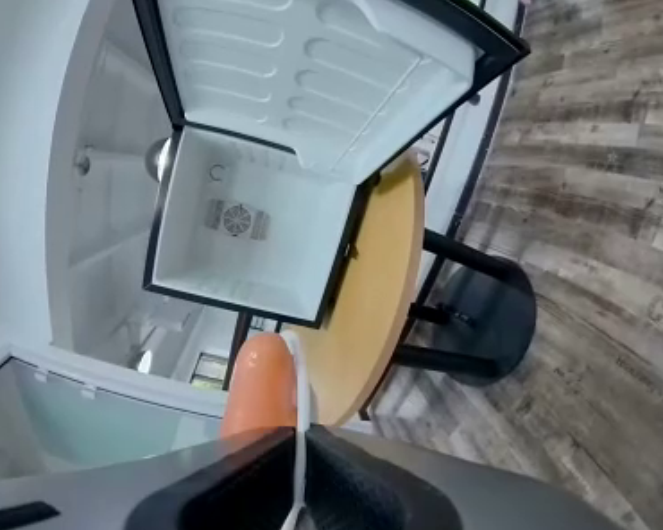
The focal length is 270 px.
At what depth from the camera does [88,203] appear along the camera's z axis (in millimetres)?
2238

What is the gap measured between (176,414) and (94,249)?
238.7cm

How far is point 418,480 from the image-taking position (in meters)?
0.06

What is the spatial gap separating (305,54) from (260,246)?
0.57m

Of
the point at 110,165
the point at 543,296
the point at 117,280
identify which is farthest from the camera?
the point at 117,280

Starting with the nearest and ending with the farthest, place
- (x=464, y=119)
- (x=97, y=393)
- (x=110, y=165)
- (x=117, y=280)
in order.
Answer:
(x=97, y=393) → (x=464, y=119) → (x=110, y=165) → (x=117, y=280)

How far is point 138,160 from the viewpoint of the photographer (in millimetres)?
2986

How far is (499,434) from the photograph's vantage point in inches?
31.54

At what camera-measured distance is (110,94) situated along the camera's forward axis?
2.26 meters

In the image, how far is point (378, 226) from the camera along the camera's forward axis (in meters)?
0.58

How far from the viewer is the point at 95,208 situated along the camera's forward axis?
2.37 meters

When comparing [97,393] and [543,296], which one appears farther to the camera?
[97,393]

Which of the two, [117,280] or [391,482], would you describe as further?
[117,280]

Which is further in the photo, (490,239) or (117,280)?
(117,280)

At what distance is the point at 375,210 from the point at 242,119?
33.7 cm

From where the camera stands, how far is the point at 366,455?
0.249 ft

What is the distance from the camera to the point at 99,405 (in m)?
1.10

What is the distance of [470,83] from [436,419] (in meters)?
1.29

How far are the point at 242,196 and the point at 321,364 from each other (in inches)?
20.92

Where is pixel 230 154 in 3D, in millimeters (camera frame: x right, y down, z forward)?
(-277, -313, 704)

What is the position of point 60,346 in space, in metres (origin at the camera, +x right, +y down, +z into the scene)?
(-1.751, 0.491, 1.202)

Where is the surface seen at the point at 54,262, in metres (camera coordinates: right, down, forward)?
(-1.797, -0.066, 1.258)

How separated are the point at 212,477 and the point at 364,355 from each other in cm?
45.1
